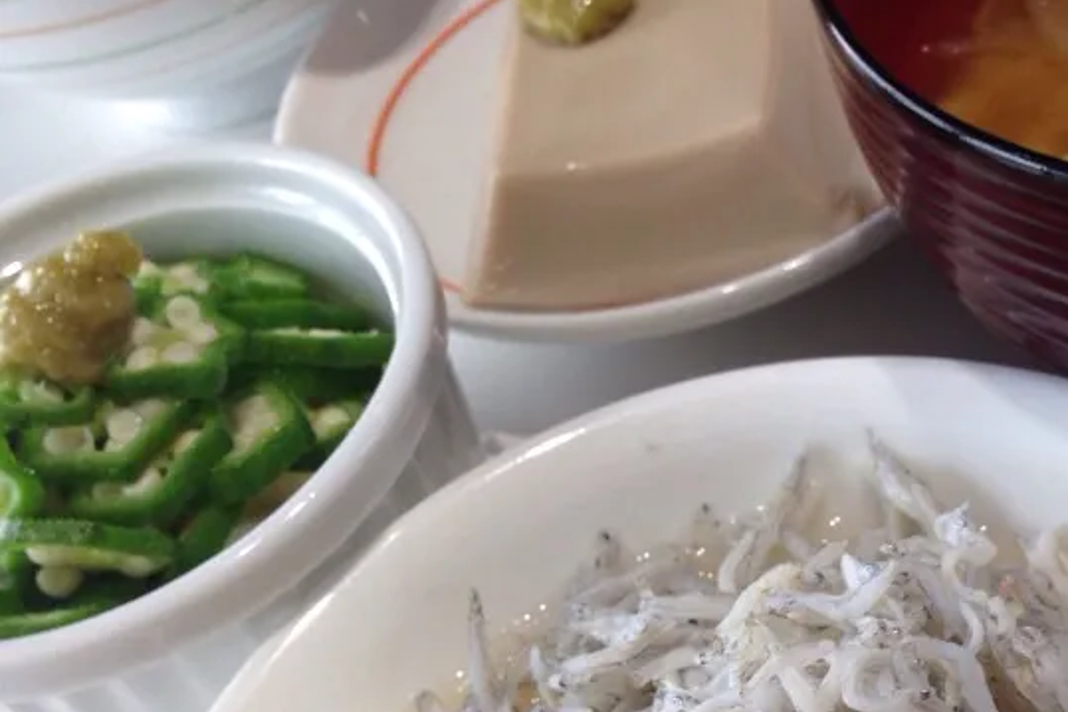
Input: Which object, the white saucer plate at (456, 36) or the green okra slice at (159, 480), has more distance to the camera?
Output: the white saucer plate
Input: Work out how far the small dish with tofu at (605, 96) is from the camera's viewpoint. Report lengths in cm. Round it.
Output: Roughly 49 cm from the viewpoint.
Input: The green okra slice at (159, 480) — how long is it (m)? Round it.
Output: around 0.03 m
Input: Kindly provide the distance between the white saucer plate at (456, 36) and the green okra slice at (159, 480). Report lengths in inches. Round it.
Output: approx 6 in
